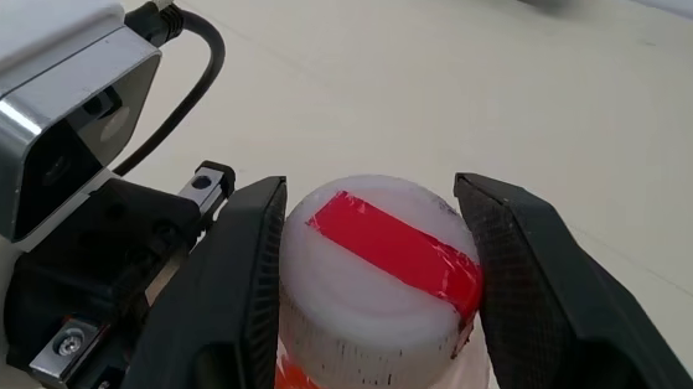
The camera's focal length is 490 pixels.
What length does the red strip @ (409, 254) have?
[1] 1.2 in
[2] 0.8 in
1
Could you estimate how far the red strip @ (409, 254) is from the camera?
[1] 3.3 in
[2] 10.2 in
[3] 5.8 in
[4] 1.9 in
1
